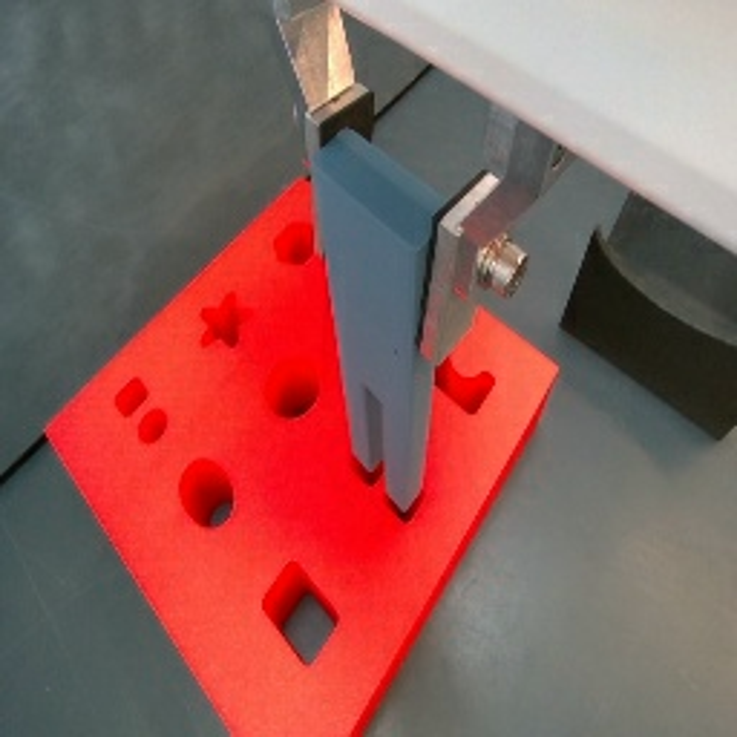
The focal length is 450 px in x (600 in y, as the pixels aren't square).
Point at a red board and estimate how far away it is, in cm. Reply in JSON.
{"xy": [231, 392], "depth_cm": 28.3}
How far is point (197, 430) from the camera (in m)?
0.273
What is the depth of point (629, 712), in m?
0.239
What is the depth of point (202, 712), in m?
0.251
